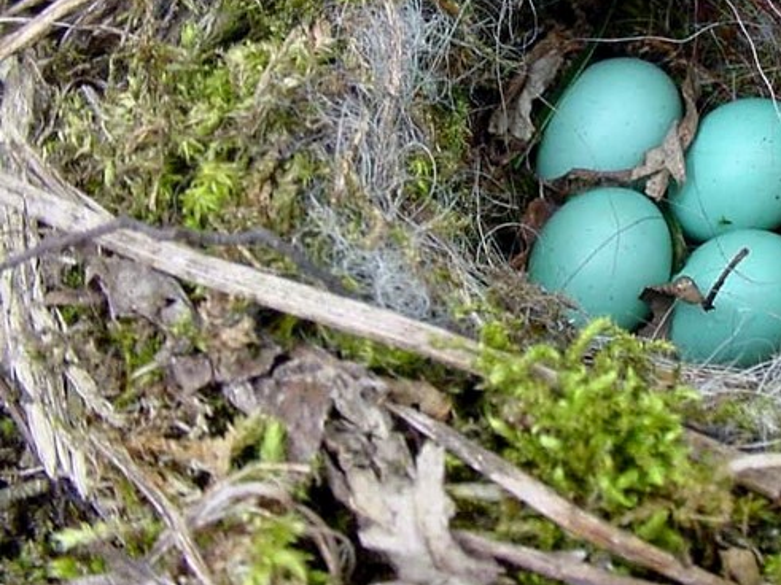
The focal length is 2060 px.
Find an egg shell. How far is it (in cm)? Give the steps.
Pixel: (608, 118)
Opposite edges: (535, 166), (670, 78)
Apparent size = sqrt((670 - 535)^2 + (166 - 78)^2) = 161 px
Actual size: about 2.0 cm
Depth = focal length * actual size / apparent size = 2060 * 2.0 / 161 = 25.6 cm
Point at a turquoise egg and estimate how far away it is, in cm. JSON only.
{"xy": [745, 169], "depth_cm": 25.4}
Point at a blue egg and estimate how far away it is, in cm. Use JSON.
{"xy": [745, 299], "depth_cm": 24.5}
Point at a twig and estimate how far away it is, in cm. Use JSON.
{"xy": [567, 511], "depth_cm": 19.1}
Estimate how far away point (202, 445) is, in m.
0.199
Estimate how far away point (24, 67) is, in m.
0.226
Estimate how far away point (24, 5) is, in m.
0.229
